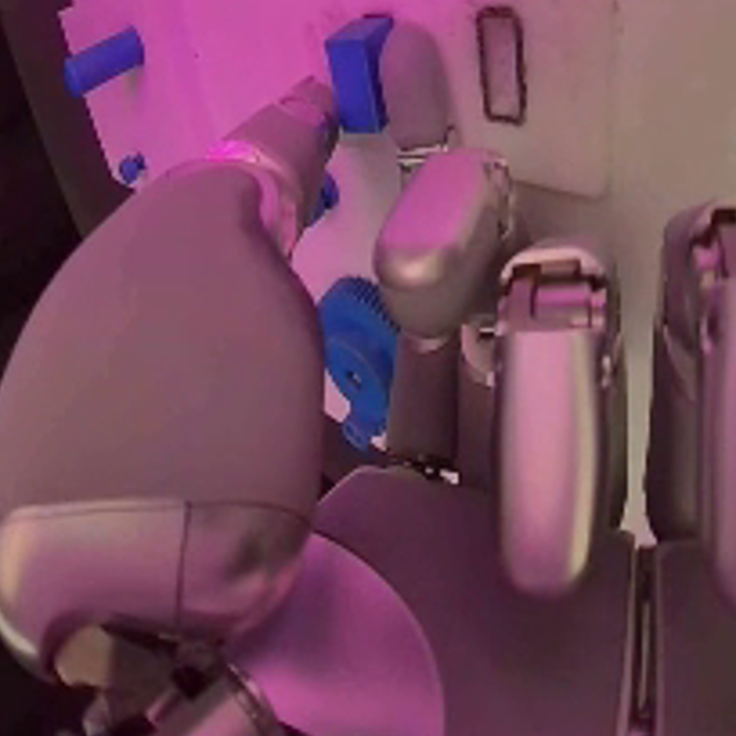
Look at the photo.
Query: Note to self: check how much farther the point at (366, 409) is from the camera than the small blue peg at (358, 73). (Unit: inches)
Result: Roughly 4.6 inches
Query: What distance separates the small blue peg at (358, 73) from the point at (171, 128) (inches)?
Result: Roughly 6.1 inches
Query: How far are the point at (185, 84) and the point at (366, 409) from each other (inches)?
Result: Roughly 5.9 inches
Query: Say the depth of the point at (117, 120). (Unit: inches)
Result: Roughly 10.5 inches
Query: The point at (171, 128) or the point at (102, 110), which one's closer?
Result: The point at (171, 128)
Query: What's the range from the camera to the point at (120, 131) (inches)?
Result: Roughly 10.7 inches
